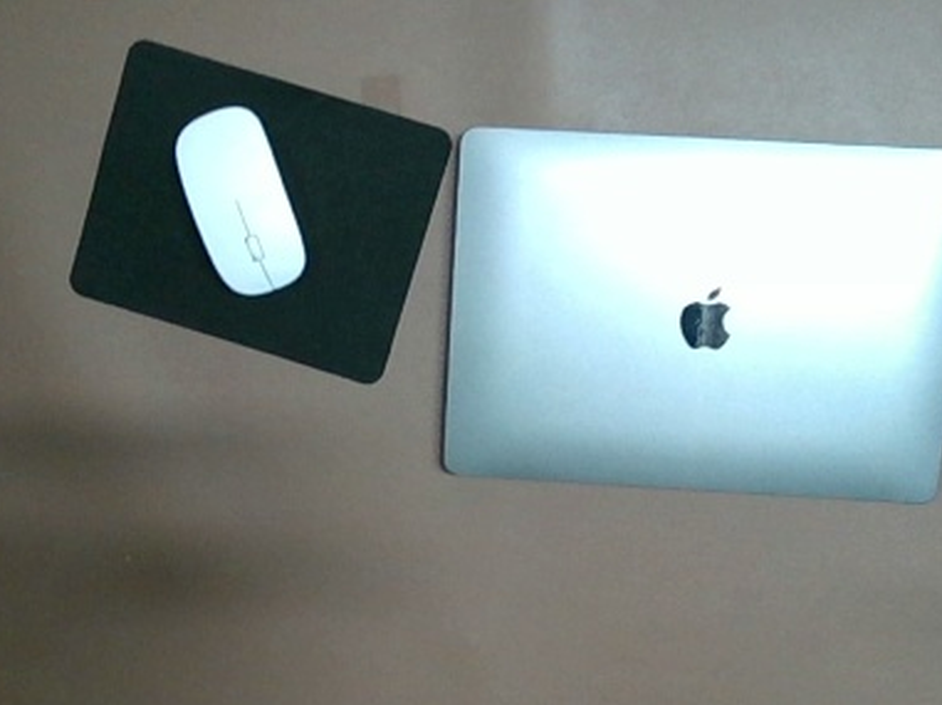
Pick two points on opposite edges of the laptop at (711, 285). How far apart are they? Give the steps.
Real span ≈ 21.0 cm
Opposite edges: (700, 488), (719, 139)
Apparent span = √((719 − 700)² + (488 − 139)²) = 350 px
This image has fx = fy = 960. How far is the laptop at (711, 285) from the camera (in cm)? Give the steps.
Depth = focal length × real span / apparent span = 960 × 21.0 / 350 = 57.6 cm
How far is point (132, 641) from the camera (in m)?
0.639
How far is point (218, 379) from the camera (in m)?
0.610
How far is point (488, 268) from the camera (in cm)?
58.2
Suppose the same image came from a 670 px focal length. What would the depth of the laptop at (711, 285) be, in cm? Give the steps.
Depth = focal length × real span / apparent span = 670 × 21.0 / 350 = 40.2 cm
